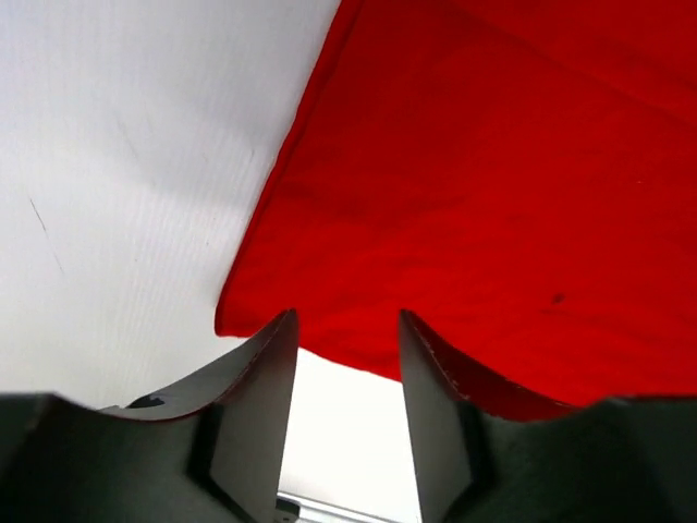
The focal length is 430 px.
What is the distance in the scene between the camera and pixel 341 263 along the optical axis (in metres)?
0.196

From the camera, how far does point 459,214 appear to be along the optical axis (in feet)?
0.558

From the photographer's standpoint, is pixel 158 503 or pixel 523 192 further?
pixel 523 192

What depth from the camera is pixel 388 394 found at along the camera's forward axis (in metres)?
0.266

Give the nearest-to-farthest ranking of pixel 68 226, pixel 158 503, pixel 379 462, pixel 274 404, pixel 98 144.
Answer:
pixel 158 503, pixel 274 404, pixel 98 144, pixel 68 226, pixel 379 462

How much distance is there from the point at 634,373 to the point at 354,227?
0.168m

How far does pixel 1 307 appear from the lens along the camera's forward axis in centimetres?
25.8

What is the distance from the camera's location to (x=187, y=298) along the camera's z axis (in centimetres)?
22.9

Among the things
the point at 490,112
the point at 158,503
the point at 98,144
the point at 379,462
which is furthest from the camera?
the point at 379,462

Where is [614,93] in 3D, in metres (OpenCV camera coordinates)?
(0.083, -0.055, 0.132)

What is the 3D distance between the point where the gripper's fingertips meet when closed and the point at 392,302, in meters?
0.063

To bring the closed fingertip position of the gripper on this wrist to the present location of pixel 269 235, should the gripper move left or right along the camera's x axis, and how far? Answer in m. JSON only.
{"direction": "left", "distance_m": 0.035}

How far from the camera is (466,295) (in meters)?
0.199

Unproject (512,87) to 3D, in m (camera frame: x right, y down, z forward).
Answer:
(0.051, -0.058, 0.135)

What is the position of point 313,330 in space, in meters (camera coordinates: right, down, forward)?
(-0.021, 0.034, 0.232)

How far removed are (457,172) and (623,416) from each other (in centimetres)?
13.5

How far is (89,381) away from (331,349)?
0.642 ft

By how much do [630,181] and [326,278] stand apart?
12.8 cm

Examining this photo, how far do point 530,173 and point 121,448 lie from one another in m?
0.152

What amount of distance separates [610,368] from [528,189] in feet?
0.406

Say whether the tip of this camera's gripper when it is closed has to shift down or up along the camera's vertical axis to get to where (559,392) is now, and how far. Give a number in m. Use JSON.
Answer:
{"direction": "down", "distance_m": 0.053}

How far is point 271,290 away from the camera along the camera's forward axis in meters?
0.215

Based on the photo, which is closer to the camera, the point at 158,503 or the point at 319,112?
the point at 158,503

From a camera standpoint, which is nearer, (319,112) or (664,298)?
(319,112)

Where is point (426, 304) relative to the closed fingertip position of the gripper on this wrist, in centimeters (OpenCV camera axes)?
(3.8, 0.0, 5.7)

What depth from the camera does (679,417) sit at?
0.106 feet

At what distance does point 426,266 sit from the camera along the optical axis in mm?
191
